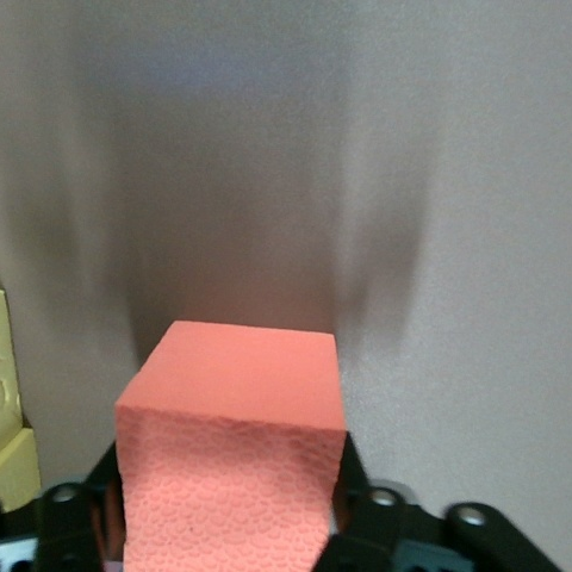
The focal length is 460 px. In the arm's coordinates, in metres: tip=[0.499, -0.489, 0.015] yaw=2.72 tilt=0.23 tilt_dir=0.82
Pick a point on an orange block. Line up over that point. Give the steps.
Orange block: pixel (232, 417)
Spot straight below the gripper: (236, 465)
Gap right in the picture: about 0.006 m
Gap up in the picture: about 0.043 m
Picture right, in the arm's axes = (cos(yaw), sin(yaw)) = (cos(2.72), sin(2.72)) = (-0.912, 0.409)
Picture up, in the arm's axes = (-sin(yaw), cos(yaw)) = (-0.409, -0.912)
Move = gap right * picture right + gap up * picture up = 0.006 * (-0.912, 0.409) + 0.043 * (-0.409, -0.912) = (-0.023, -0.037) m
New position = tip + move = (0.499, -0.489) + (-0.023, -0.037) = (0.476, -0.526) m
Length of the move = sqrt((-0.023)^2 + (-0.037)^2) = 0.044 m
Already lined up (within 0.02 m)? 0.044 >= 0.02, so no
